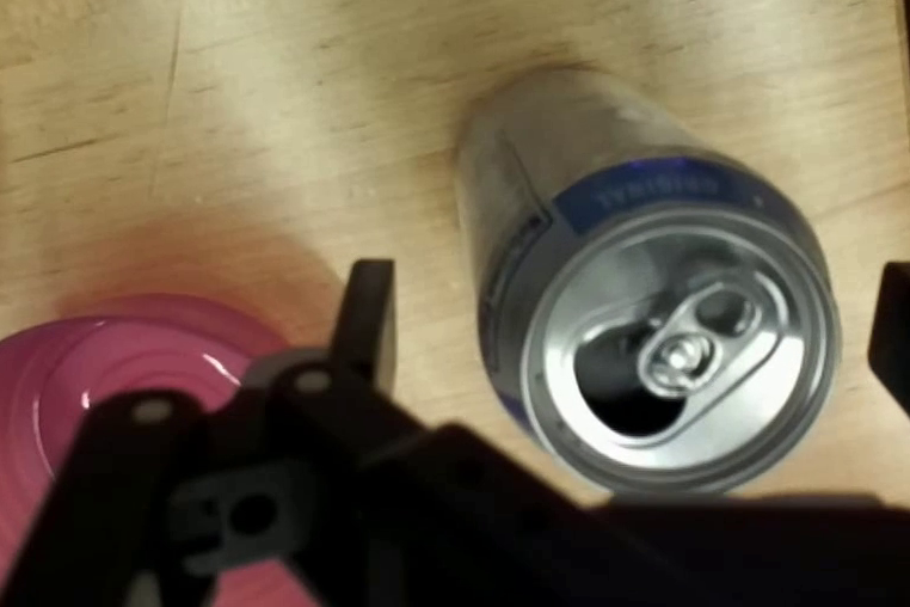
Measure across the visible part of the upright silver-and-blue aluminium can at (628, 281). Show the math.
Real size: about 6.2 cm
Edge pixels: (475, 305), (822, 252)
Size in the image = sqrt((822 - 475)^2 + (305 - 252)^2) = 351 px
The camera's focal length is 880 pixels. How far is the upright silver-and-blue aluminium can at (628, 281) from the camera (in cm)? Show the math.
Distance from the camera = focal length * real size / size in the image = 880 * 6.2 / 351 = 15.5 cm
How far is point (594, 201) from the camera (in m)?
0.15
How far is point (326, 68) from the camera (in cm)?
24.7
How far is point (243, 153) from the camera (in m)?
0.25
